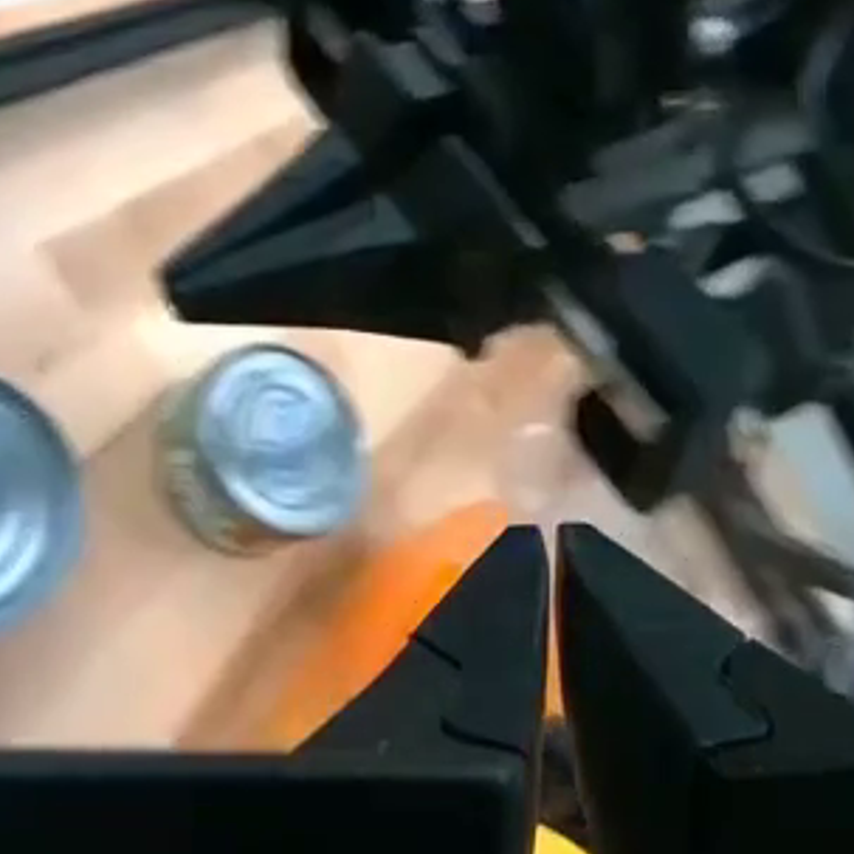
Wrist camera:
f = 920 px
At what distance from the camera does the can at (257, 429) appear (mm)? 357 millimeters.
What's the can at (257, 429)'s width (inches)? 3.4 inches.
